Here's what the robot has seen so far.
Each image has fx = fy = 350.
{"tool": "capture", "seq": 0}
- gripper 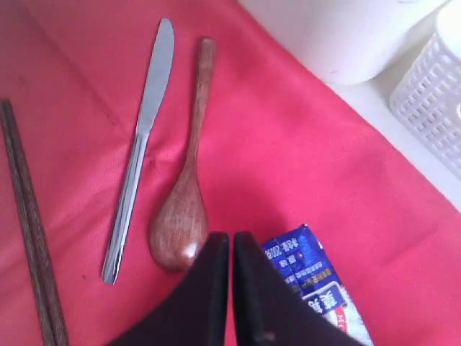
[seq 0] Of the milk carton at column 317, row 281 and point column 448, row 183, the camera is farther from point column 448, row 183.
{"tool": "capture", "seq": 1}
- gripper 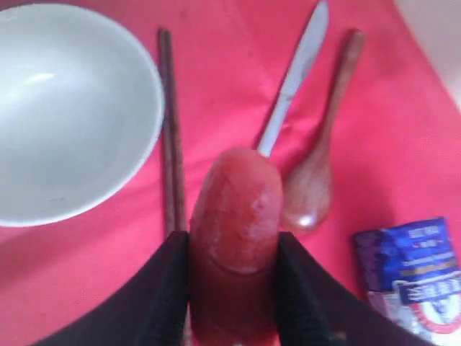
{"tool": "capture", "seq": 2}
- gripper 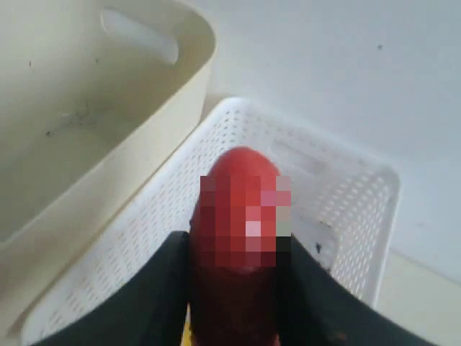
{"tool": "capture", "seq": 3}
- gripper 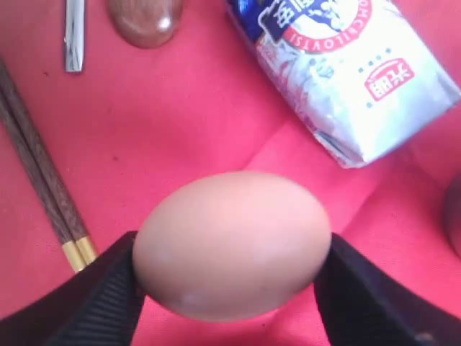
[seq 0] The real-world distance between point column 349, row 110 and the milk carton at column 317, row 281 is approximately 13.2 centimeters.
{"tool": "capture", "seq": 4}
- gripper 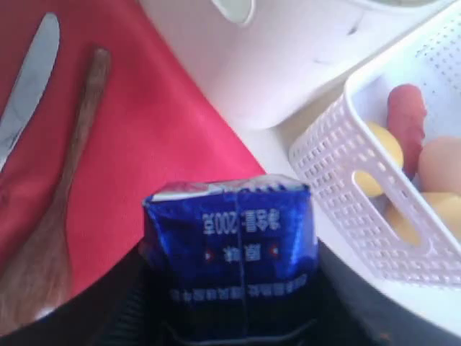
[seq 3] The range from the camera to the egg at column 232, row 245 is 8.7 centimeters.
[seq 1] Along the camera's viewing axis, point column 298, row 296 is 7.8 centimeters out.
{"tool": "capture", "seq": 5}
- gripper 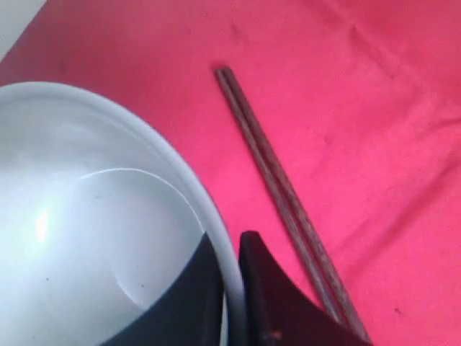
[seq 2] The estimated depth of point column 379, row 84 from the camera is 22.9 centimeters.
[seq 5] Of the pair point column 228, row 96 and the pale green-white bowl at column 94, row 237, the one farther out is point column 228, row 96.
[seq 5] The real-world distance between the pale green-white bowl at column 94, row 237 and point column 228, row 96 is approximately 10.3 centimeters.
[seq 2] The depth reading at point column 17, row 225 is 28.2 centimeters.
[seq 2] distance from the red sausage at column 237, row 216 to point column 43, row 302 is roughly 12.7 centimeters
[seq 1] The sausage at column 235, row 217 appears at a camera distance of 9.6 centimeters.
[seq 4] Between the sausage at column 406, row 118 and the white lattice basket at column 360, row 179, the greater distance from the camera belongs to the sausage.
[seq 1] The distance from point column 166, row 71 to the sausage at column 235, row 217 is 20.0 centimeters.
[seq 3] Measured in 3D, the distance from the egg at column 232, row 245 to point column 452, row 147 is 13.0 centimeters.
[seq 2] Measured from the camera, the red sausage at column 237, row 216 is 9.5 centimeters away.
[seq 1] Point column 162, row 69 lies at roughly 27.1 centimeters from the camera.
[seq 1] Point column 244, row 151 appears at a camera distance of 10.6 centimeters.
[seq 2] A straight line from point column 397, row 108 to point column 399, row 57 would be 3.4 centimeters long.
